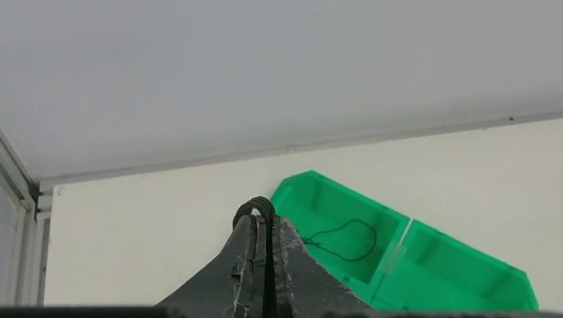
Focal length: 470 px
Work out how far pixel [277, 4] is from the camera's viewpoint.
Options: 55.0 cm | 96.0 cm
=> 55.0 cm
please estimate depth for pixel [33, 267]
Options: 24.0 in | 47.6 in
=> 24.0 in
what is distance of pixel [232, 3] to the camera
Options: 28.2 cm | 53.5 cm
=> 53.5 cm
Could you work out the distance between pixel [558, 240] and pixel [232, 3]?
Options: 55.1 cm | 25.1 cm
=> 55.1 cm
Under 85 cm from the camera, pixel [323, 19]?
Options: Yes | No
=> Yes
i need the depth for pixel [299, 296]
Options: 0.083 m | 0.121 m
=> 0.083 m
